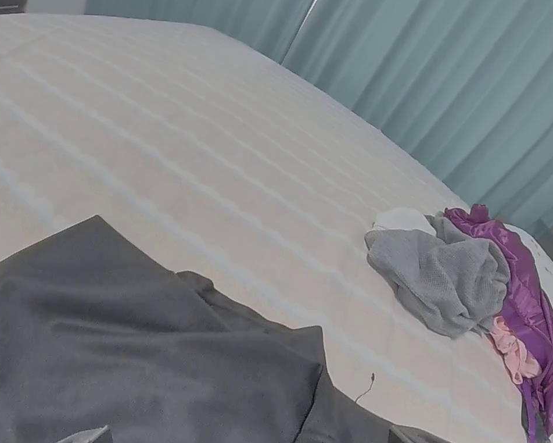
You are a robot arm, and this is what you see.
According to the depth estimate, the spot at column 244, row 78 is 795 mm from the camera.
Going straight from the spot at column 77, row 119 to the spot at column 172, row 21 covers 1768 mm.
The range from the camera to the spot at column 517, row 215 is 1368 mm.
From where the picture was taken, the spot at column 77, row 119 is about 329 mm away.
